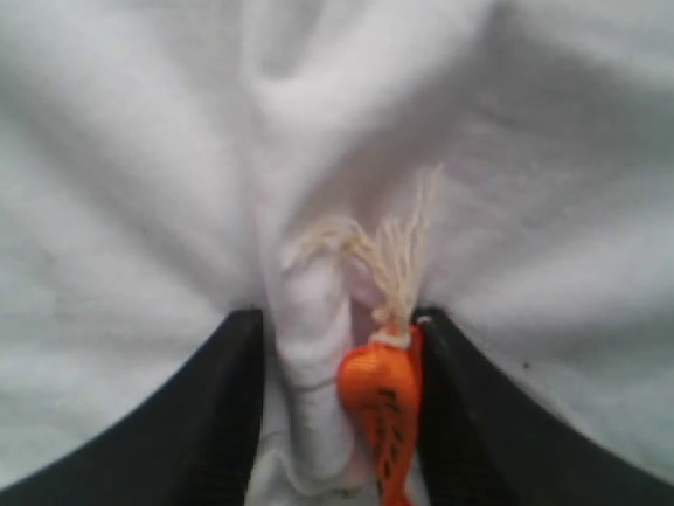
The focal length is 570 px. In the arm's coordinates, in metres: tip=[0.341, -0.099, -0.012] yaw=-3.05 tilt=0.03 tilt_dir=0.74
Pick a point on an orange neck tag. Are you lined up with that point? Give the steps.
Orange neck tag: at (380, 402)
Going straight down, the gripper lands at: (342, 353)
Offset right in the image ~ 0.007 m
Offset up in the image ~ 0.003 m
Image right, in the arm's axes = (cos(yaw), sin(yaw)) = (cos(-3.05), sin(-3.05)) = (-0.996, -0.091)
Image up, in the arm's axes = (-sin(yaw), cos(yaw)) = (0.091, -0.996)
Move = offset right * image right + offset up * image up = 0.007 * (-0.996, -0.091) + 0.003 * (0.091, -0.996) = (-0.007, -0.004) m
New position = tip + move = (0.341, -0.099) + (-0.007, -0.004) = (0.334, -0.103) m
Length of the move = sqrt((-0.007)**2 + (-0.004)**2) = 0.008 m
Lined up (within 0.02 m)? 0.008 < 0.02, so yes
